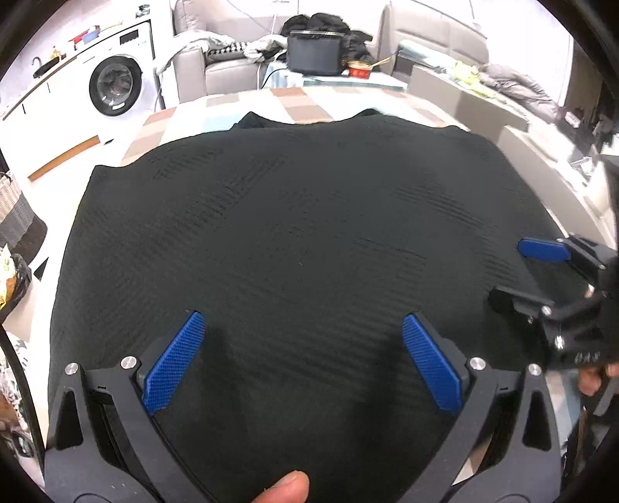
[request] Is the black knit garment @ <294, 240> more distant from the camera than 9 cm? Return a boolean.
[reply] true
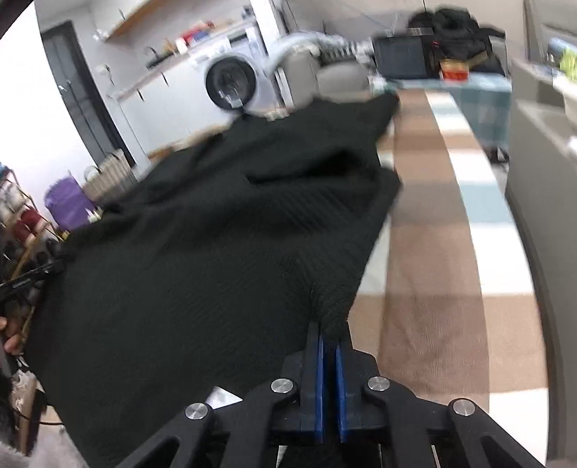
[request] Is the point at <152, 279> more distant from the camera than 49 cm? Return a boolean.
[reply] false
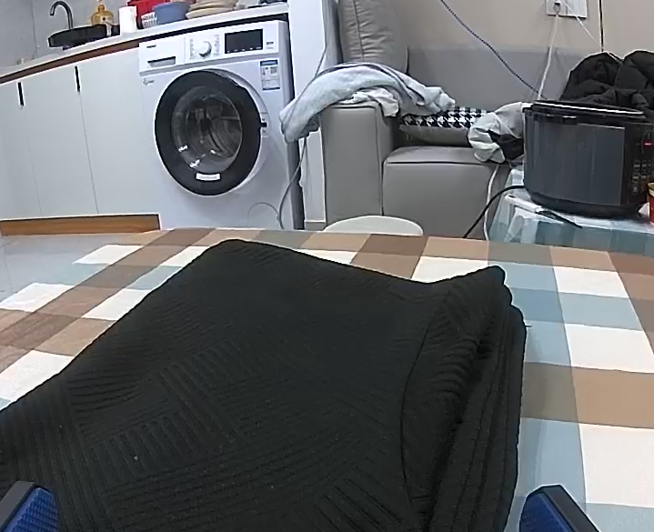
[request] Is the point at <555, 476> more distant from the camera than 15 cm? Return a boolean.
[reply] true
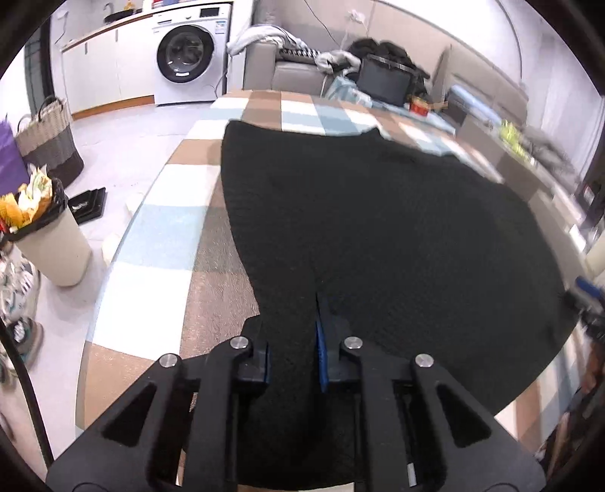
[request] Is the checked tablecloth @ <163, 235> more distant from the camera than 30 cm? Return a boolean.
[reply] false
